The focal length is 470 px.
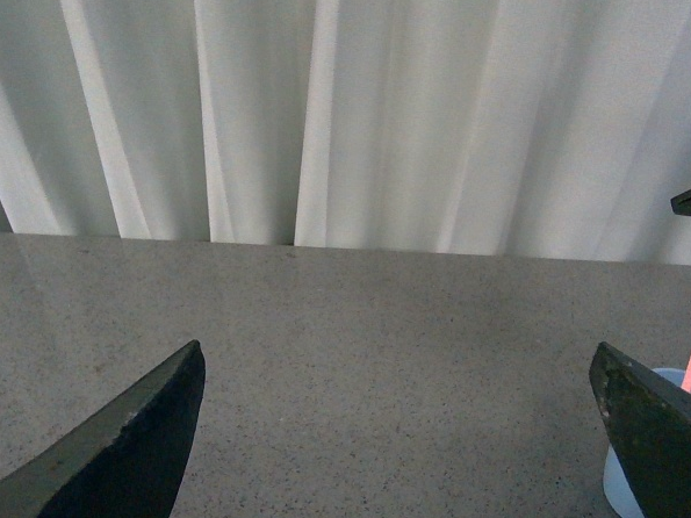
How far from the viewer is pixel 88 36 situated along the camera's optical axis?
0.496 meters

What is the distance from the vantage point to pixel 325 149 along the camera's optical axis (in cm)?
56.5

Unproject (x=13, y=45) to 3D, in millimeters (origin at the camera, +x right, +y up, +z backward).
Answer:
(-386, 248, -539)

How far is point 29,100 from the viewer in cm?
57.4

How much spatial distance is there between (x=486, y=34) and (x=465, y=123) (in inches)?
4.02

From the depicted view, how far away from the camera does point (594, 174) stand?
584mm

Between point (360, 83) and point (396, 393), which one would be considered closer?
point (396, 393)

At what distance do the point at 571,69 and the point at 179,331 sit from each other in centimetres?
53.6

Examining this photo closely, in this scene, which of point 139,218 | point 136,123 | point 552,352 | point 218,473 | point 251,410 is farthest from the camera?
point 139,218

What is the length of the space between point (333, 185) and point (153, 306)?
0.868ft

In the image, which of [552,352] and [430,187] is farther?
[430,187]

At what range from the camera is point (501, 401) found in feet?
1.407

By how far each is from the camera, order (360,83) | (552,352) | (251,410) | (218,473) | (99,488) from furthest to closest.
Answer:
(360,83), (552,352), (251,410), (218,473), (99,488)

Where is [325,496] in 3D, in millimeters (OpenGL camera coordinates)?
(-15, -177, -344)

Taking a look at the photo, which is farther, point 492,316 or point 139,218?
point 139,218

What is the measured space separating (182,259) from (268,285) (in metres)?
0.138

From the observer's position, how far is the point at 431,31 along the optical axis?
51.4 cm

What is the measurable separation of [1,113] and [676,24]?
2.547 feet

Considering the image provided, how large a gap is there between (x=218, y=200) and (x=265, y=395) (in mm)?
302

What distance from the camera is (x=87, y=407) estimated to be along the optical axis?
0.409 metres

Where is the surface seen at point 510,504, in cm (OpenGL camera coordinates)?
(12.3, -18.3, -34.0)

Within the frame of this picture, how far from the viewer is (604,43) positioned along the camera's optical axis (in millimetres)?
507

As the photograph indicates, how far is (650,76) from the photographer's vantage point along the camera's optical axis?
511 mm
